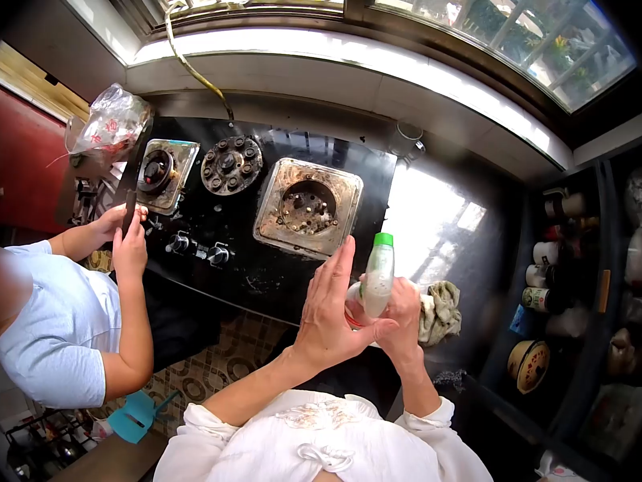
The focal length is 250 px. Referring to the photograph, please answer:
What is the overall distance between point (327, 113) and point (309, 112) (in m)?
0.05

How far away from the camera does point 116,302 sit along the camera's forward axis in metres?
0.40

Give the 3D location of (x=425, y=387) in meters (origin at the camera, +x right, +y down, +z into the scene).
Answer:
(0.161, 0.218, 0.303)

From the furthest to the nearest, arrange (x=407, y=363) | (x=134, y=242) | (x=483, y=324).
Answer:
(x=483, y=324)
(x=134, y=242)
(x=407, y=363)

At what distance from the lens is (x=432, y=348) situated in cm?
58.8

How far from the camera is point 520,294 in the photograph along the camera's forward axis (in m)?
0.51

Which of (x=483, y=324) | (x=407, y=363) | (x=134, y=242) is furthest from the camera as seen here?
(x=483, y=324)

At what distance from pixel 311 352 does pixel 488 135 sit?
640 mm

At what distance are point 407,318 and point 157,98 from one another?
1.07 m

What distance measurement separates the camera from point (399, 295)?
31.2 cm

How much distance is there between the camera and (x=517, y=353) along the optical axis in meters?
0.45

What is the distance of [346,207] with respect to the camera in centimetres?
52.6

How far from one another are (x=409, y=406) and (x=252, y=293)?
15.13 inches

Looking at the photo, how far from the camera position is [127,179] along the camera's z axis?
1.769 ft

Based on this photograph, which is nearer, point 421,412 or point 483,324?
point 421,412

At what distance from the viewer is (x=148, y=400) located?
102.5cm

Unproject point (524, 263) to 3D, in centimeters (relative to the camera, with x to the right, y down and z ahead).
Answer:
(57.9, 5.1, 52.2)

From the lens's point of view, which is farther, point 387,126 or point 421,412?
point 387,126

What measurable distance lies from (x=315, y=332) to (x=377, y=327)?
6.8 centimetres

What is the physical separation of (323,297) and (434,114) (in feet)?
1.76

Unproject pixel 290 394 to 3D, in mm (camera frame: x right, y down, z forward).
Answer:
(-49, 255, 355)

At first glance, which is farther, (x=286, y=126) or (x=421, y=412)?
(x=286, y=126)

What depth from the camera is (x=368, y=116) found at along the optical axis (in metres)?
0.63
